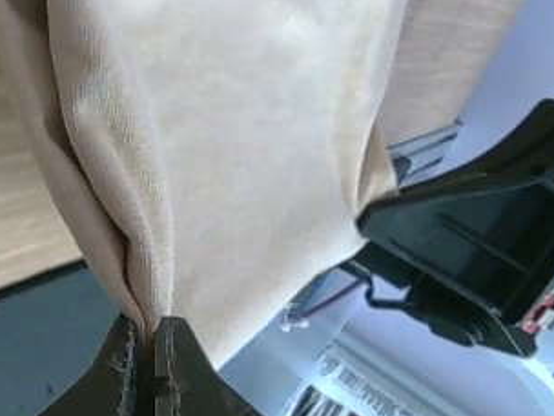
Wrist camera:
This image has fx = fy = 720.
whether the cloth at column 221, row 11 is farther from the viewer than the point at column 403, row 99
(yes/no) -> No.
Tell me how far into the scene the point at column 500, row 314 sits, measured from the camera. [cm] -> 34.3 centimeters.
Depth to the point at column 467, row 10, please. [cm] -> 53.6 centimeters.
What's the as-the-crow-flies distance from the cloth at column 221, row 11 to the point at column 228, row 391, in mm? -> 140 millimeters.
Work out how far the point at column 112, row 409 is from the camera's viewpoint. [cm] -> 8.8 centimeters.
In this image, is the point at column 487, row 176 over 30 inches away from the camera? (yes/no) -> No.
